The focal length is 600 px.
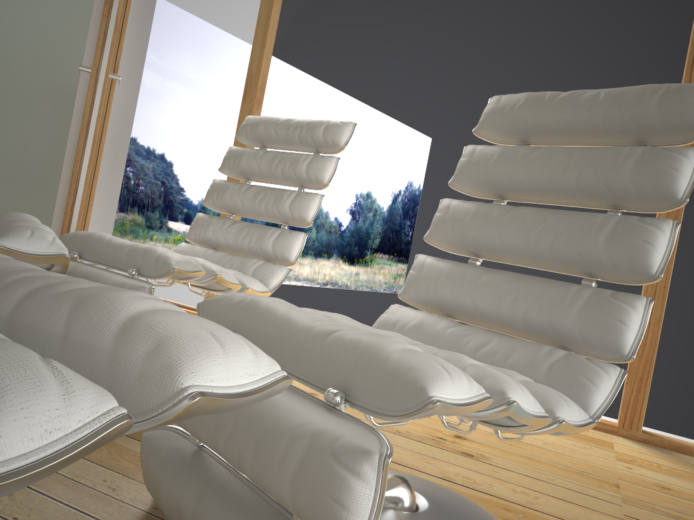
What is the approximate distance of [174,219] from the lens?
18.8 m

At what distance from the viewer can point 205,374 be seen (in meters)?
0.42

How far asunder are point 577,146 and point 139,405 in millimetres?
1243

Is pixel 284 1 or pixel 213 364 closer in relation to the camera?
pixel 213 364

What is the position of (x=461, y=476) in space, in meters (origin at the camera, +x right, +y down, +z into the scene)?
(0.28, 0.58, 1.48)

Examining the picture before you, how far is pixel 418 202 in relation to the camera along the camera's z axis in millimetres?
2576

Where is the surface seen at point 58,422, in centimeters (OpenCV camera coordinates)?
(-15, 10, 32)

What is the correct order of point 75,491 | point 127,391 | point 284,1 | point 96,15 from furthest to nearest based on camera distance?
point 96,15 → point 284,1 → point 75,491 → point 127,391

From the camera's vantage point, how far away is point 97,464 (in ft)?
3.82

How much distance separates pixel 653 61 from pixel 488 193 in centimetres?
127

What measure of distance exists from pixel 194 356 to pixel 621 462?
1826mm

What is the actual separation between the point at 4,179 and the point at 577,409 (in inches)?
131

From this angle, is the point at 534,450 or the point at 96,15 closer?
the point at 534,450

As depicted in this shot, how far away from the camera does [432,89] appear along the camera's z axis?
8.49 ft

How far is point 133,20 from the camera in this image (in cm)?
343

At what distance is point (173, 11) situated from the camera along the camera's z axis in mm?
17698

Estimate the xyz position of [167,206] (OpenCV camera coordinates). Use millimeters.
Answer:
(-5555, -1086, 18546)

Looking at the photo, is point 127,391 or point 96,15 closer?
point 127,391

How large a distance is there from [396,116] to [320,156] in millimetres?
564

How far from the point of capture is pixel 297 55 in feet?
9.36

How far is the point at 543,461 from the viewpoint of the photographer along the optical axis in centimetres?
172

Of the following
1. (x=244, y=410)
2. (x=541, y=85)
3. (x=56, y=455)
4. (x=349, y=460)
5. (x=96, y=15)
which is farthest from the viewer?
(x=96, y=15)

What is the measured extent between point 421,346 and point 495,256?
0.48 metres
